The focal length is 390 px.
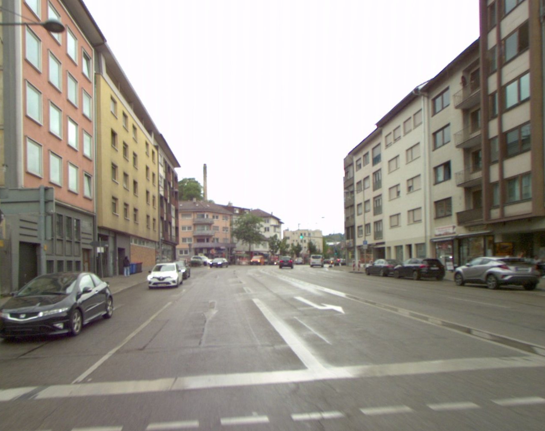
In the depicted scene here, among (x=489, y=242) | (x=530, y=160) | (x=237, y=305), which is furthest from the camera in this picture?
(x=489, y=242)

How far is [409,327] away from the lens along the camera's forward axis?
8.82 meters

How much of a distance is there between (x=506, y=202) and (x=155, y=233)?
33.6 metres

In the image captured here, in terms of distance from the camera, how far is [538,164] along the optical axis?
81.0ft

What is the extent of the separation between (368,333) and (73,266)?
20520mm

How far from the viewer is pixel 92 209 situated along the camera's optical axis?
26.2m

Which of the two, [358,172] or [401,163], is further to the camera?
[358,172]

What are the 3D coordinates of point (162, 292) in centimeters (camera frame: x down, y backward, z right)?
(400, -1918, -583)

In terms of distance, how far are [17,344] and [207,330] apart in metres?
4.30

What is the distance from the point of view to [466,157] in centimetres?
3227

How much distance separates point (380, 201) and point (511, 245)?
1679 centimetres

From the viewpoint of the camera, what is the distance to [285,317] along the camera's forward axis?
34.7ft

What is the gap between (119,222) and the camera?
1222 inches

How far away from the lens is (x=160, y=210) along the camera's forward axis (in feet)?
157

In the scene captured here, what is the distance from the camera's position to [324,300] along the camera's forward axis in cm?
1412

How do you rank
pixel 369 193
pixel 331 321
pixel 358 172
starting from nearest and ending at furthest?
pixel 331 321 → pixel 369 193 → pixel 358 172

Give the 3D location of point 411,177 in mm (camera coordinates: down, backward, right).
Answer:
(-3357, -40163, 12602)

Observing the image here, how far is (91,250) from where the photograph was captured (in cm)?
2628

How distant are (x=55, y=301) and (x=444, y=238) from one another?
31.6 m

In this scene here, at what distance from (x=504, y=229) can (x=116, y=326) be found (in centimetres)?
2611

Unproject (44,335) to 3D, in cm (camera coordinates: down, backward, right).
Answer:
(250, -728, -481)

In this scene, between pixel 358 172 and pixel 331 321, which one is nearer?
pixel 331 321

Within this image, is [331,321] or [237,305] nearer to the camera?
[331,321]
